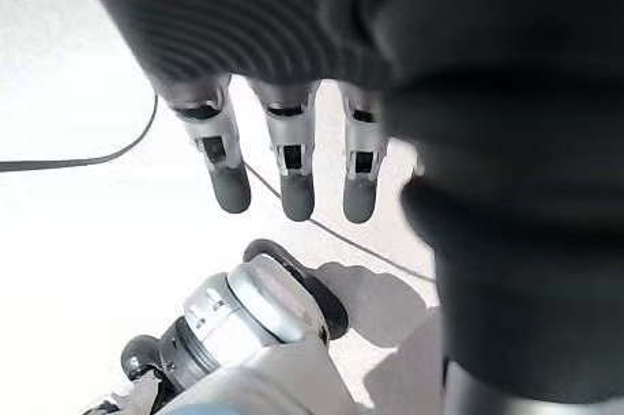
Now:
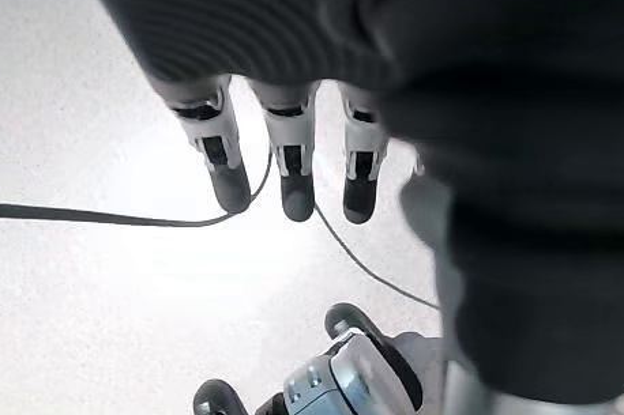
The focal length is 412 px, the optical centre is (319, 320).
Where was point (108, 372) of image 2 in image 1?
[26, 349]
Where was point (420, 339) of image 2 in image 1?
[339, 264]
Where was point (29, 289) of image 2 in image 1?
out of view
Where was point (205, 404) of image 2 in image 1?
[133, 359]
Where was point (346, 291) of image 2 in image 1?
[260, 227]
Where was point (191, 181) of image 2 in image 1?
[72, 129]
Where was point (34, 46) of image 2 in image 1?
out of view
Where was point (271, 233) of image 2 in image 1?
[172, 176]
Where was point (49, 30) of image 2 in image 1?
out of view
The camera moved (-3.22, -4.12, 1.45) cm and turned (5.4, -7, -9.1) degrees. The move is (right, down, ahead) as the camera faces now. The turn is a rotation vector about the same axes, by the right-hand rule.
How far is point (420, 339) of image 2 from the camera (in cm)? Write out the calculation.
Same point in image 1: (339, 264)
Lens distortion: small
With the camera's turn undone = (339, 264) rotated by (-5.4, 7, 9.1) degrees = (395, 310)
Shift in y = 310 - 339 = -29 px
Pixels from centre = 310 - 320 = -10 px
Depth = (focal length * move down - pixels from centre * move ahead) / shift = (412 * (-4.12) - (-10) * 1.45) / (-29) = (-1697.44 - (-14.5)) / (-29) = -1682.94 / (-29) = 58.0 cm
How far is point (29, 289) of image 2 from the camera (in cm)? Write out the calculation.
Same point in image 1: out of view, so can't triangulate
Estimated depth ~ 67.8 cm
